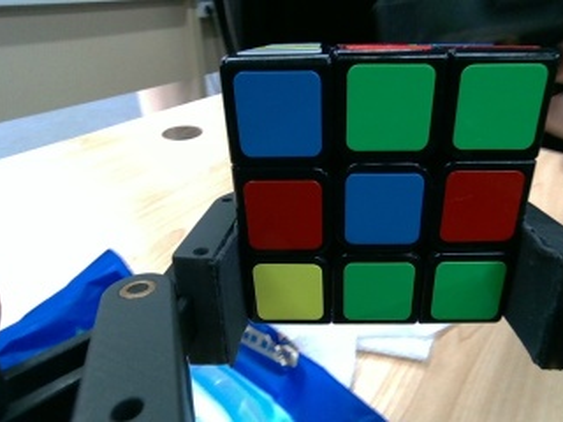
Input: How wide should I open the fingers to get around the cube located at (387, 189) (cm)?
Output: 6.2
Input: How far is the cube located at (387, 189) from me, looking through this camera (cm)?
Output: 7.9
